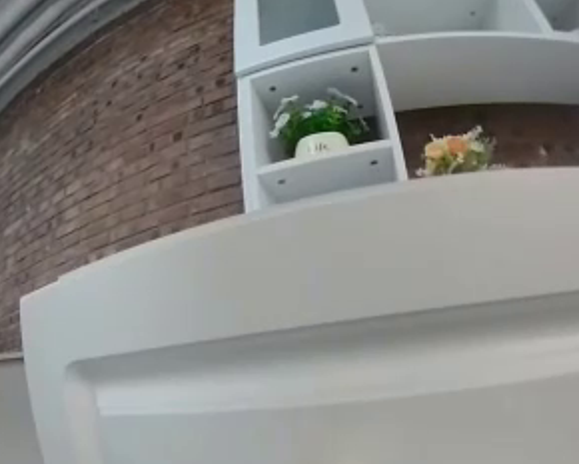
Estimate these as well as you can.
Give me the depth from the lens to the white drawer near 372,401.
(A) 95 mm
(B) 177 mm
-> A
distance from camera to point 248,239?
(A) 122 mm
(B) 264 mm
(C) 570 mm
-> A
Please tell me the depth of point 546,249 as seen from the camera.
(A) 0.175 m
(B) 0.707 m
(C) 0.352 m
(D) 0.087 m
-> D
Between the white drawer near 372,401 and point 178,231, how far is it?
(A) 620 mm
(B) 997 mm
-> B
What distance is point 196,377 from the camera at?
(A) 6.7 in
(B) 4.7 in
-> B
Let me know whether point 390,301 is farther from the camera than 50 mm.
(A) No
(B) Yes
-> B
